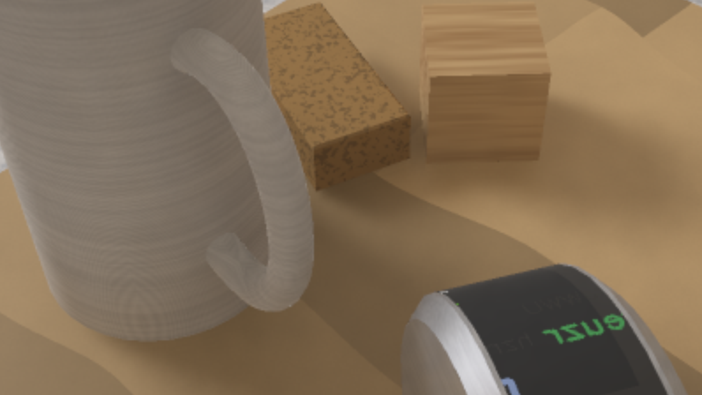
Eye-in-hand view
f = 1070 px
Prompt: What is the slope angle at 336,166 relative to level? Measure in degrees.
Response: around 90 degrees

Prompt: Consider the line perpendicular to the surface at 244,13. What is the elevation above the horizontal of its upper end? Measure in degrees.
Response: around 0 degrees

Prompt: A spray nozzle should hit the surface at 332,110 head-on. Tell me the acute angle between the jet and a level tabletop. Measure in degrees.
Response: around 90 degrees

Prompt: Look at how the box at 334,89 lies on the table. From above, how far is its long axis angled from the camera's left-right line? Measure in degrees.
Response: around 64 degrees

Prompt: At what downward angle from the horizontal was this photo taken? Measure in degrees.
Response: around 46 degrees

